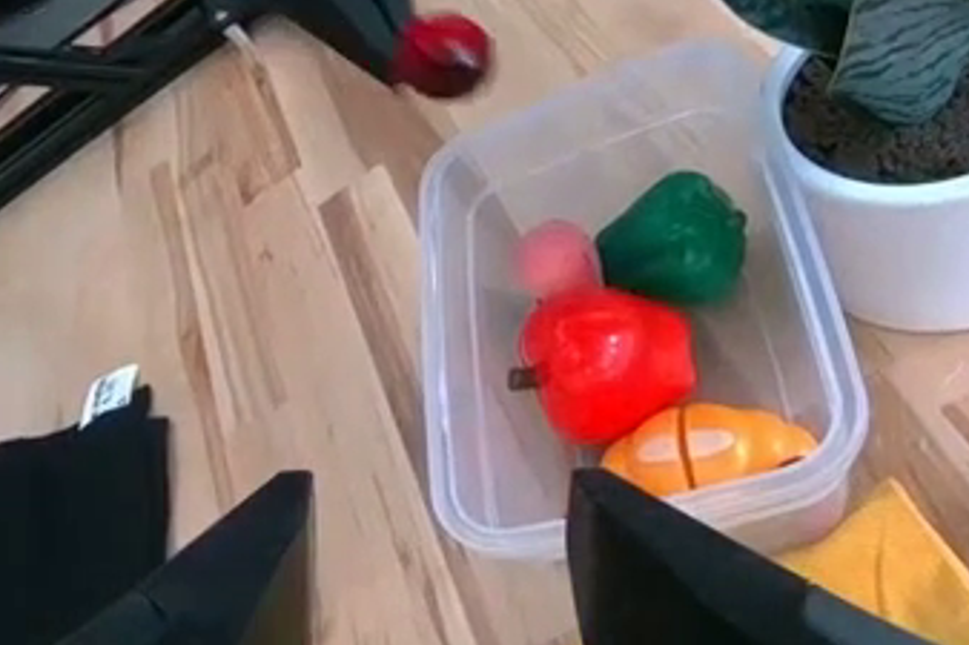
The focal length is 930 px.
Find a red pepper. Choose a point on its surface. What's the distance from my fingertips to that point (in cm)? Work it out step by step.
Where the fingertips would meet: at (456, 507), depth ≈ 10.9 cm
Red pepper: at (606, 342), depth ≈ 31.8 cm
Forward = object depth - fingertip depth = 31.8 - 10.9 = 20.9 cm
Right of the fingertips ≈ 7.1 cm
Down from the fingertips ≈ -2.1 cm
Total distance = sqrt(forward^2 + right^2 + down^2) = sqrt(20.9^2 + 7.1^2 + (-2.1)^2) = 22.2 cm
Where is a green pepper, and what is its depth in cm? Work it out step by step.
Location: (675, 242)
Opposite edges: (597, 236), (743, 236)
Size in pixels = 743 - 597 = 146 px
Actual size ≈ 5.2 cm
Distance from the camera = focal length * actual size / size in pixels = 930 * 5.2 / 146 = 33.1 cm
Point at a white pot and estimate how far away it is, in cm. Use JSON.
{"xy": [961, 247], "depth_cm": 27.5}
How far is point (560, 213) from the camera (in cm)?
38.0
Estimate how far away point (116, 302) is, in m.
0.57
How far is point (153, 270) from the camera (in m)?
0.57
